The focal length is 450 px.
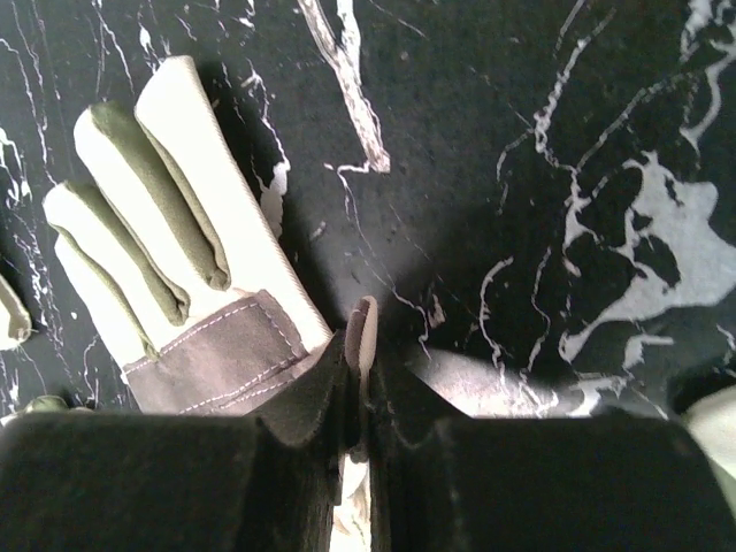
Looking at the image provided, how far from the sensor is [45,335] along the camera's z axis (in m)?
0.28

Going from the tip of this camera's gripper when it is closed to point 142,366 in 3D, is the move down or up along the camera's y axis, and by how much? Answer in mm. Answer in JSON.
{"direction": "down", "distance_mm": 21}

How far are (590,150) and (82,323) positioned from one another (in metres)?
0.27

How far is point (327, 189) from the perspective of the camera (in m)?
0.15

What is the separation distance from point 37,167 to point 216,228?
0.14 metres

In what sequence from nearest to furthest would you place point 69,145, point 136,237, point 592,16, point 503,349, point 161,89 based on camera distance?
point 592,16 < point 503,349 < point 161,89 < point 136,237 < point 69,145

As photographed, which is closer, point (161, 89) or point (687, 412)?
point (687, 412)

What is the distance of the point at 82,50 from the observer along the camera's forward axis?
7.62 inches

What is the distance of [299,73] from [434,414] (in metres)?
0.12

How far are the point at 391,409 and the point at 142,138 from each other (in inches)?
6.03

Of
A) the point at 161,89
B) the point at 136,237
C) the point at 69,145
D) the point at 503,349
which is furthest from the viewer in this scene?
the point at 69,145

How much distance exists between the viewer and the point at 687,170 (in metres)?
0.10

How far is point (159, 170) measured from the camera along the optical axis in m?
0.17

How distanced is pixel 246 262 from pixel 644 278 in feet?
0.42

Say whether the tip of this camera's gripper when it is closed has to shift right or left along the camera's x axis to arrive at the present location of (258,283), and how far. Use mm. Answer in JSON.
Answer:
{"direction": "left", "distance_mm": 39}

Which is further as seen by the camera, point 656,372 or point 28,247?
point 28,247

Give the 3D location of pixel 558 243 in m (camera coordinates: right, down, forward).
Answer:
(0.052, -0.010, 0.123)

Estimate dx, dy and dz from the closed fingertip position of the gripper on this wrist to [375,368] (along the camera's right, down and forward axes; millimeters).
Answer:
(4, 2, -40)

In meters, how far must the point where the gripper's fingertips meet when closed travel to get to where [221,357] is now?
0.07

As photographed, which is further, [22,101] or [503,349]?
[22,101]

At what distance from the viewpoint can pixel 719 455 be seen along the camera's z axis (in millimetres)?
106

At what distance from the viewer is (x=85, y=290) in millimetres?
216

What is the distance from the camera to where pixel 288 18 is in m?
0.14

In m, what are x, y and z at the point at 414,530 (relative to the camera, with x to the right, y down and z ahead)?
(0.004, 0.023, 0.042)

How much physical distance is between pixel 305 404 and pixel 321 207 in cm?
8.7

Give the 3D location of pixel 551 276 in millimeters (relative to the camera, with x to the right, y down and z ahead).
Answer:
(51, -1, 126)

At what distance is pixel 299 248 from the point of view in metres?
0.17
